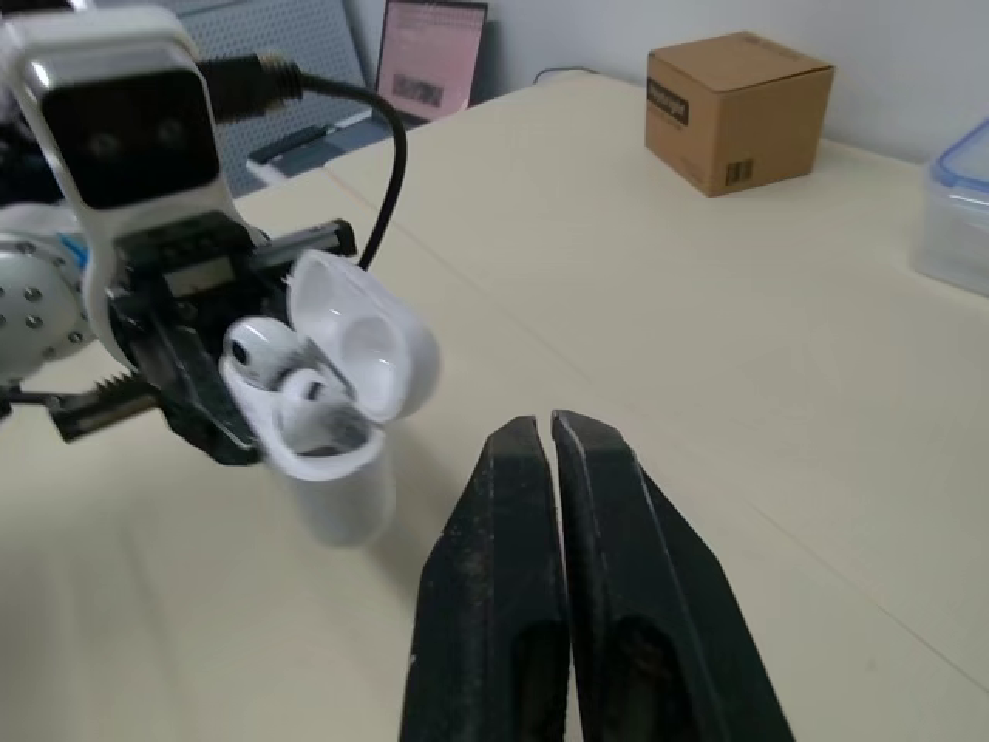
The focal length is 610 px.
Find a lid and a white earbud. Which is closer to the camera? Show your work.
Lid: pixel (736, 61), depth ≈ 53.1 cm
White earbud: pixel (320, 424), depth ≈ 11.3 cm
Compare the depths: 11.3 < 53.1
Answer: white earbud
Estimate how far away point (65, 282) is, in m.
0.243
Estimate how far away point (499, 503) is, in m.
0.070
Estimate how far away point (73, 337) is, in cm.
25.8
